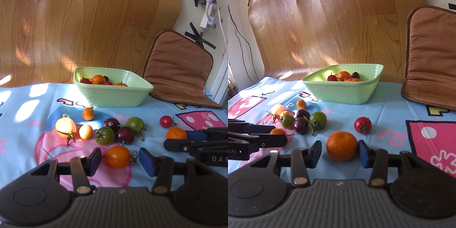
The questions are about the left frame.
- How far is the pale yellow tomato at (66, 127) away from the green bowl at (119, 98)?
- Looks like 13.0 cm.
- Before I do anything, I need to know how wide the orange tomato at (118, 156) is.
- Around 3.1 cm across.
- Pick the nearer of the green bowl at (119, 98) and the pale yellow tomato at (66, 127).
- Pretty sure it's the pale yellow tomato.
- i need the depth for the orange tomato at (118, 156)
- 14.8 cm or so.
